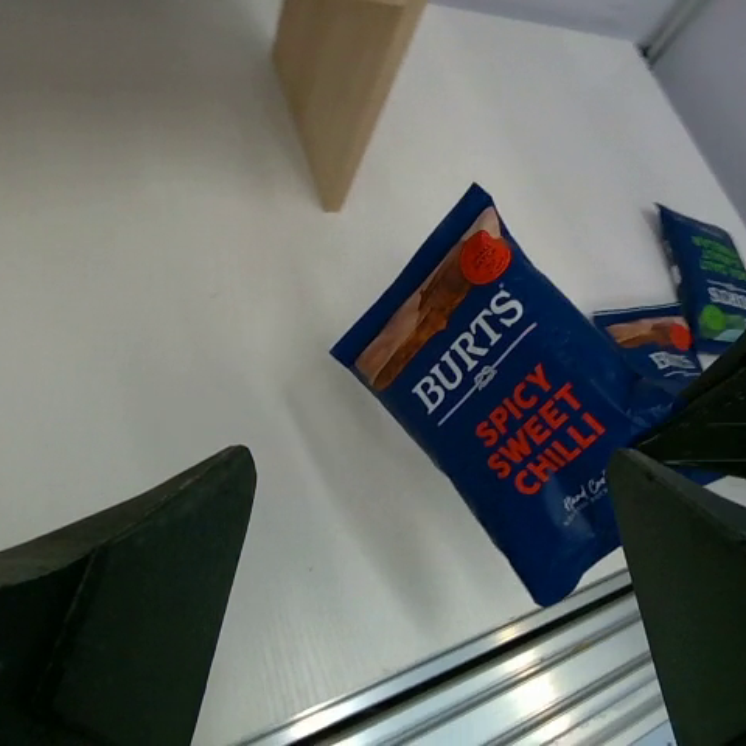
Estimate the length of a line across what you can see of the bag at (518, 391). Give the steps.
Real span ≈ 11.3 cm
Opposite edges: (434, 461), (594, 329)
Span in the image = sqrt((594 - 434)^2 + (461 - 329)^2) = 207 px
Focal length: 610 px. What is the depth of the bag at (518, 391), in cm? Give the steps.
Distance = focal length * real span / span in the image = 610 * 11.3 / 207 = 33.3 cm
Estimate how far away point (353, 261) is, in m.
0.525
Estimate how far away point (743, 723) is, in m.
0.084
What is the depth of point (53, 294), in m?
0.410
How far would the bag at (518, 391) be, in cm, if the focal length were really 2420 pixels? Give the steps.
Distance = focal length * real span / span in the image = 2420 * 11.3 / 207 = 132.1 cm
